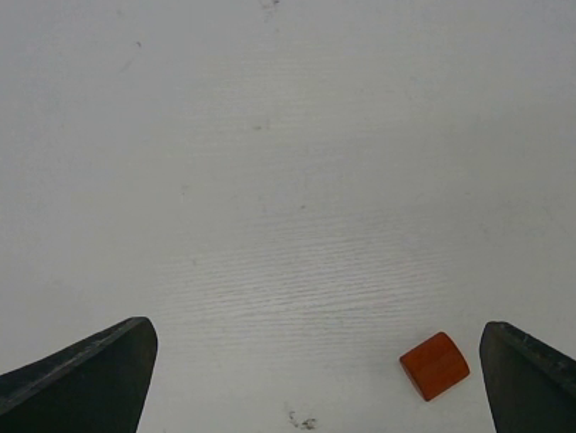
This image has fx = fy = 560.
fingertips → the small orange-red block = 171 mm
